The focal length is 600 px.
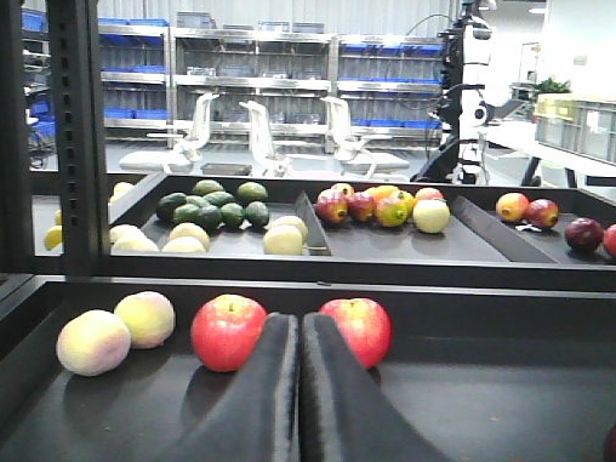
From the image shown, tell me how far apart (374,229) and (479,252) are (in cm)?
25.0

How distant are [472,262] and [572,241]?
42.4 cm

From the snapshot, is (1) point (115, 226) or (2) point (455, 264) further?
(1) point (115, 226)

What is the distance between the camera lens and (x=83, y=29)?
79.6 cm

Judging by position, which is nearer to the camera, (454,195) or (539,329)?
(539,329)

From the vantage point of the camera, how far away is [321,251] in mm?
1110

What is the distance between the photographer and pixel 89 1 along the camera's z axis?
803 millimetres

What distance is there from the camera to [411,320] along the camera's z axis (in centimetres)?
86.6

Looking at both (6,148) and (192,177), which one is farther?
(192,177)

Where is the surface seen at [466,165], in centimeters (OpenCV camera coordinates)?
(60.5, -25.1, 230.5)

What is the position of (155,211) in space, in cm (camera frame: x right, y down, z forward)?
(-35.5, -4.5, 139.2)

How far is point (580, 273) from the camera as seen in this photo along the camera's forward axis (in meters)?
0.967

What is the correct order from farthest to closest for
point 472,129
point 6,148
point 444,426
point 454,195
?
point 472,129 → point 454,195 → point 6,148 → point 444,426

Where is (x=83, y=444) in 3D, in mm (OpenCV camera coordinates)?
(-222, 211, 604)

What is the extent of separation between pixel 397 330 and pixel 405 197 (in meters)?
0.642

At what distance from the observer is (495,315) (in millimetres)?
867

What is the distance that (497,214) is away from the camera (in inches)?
62.54

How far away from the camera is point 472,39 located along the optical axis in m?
2.225

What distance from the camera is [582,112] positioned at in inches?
90.22

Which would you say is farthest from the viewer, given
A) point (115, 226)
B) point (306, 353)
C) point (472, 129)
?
point (472, 129)

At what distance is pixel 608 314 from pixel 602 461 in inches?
12.41

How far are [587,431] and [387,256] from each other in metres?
0.592

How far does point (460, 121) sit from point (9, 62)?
1.777 m
